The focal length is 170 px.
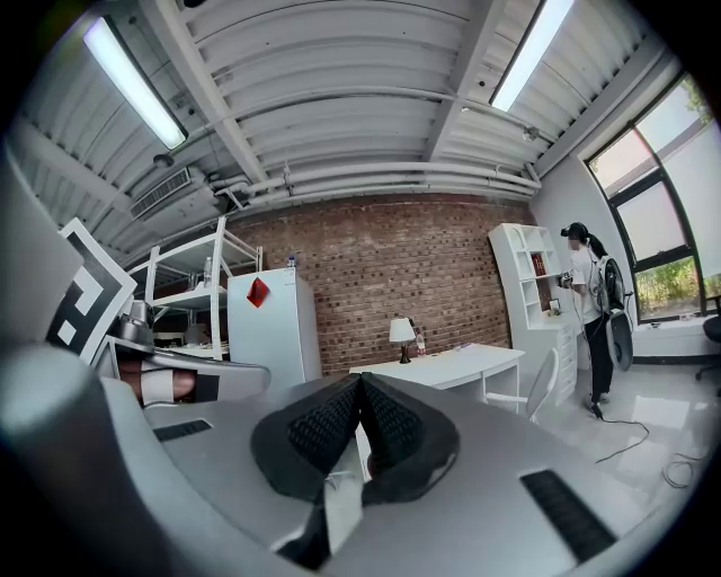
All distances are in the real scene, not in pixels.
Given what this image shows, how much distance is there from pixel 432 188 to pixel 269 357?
2.28 m

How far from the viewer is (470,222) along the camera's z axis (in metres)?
1.80

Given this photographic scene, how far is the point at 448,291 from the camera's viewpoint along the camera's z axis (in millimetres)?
1642

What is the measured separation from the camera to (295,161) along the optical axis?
5.111 feet

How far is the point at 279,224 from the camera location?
1.73 m

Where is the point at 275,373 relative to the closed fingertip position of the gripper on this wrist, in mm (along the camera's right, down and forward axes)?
(-515, 458, 805)

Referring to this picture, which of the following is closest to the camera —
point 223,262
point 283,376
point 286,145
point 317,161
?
point 283,376

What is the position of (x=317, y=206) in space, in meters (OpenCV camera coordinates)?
(-0.499, -0.936, 1.780)

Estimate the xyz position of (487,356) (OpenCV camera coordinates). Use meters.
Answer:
(0.908, 0.485, 1.018)

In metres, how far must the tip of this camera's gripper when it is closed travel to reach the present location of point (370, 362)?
1.53

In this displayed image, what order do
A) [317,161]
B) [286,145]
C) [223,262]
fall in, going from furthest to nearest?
[317,161] > [286,145] > [223,262]

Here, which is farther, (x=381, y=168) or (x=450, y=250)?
(x=450, y=250)

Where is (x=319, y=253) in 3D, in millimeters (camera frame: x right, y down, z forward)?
(-426, -372, 1680)

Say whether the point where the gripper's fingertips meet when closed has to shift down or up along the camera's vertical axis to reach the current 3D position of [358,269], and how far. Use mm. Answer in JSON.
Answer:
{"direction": "up", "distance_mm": 246}

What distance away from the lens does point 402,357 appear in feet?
4.25

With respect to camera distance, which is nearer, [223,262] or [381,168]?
[223,262]

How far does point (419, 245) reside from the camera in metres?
1.72

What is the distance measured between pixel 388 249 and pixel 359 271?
1.213 ft

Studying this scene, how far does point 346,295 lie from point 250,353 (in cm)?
94.5

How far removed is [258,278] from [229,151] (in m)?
1.51

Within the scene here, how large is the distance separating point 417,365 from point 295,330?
35.12 inches

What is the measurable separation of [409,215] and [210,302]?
2.09 meters

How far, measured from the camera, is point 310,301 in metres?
1.38

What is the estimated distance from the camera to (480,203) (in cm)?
186.5

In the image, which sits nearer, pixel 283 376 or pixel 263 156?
pixel 283 376

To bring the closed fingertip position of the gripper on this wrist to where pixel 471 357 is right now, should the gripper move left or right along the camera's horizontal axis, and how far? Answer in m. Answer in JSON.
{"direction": "right", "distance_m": 0.820}

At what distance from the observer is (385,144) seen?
1.52 m
